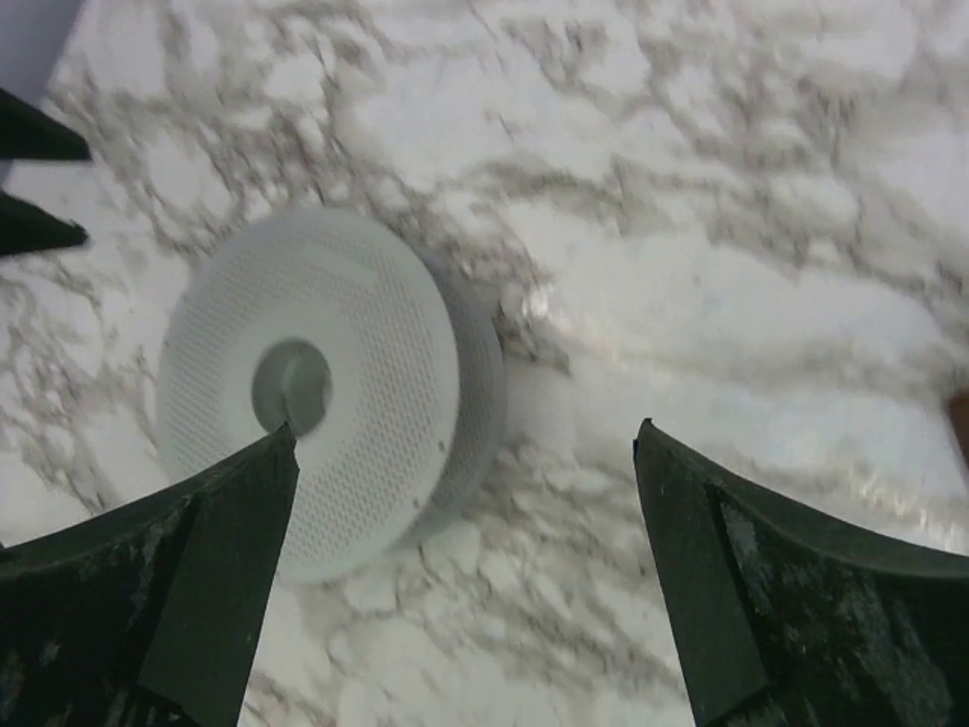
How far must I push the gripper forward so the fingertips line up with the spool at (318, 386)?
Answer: That'd be 132 mm.
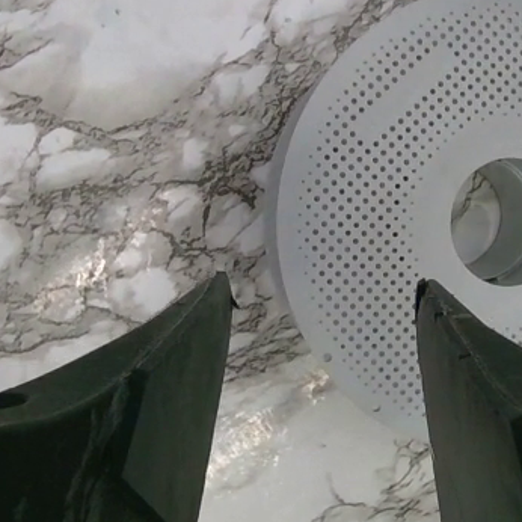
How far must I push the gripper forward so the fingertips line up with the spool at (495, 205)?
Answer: That'd be 130 mm.
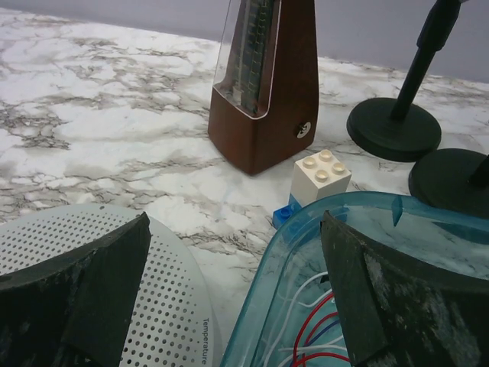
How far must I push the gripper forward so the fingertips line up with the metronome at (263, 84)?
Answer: That'd be 164 mm.
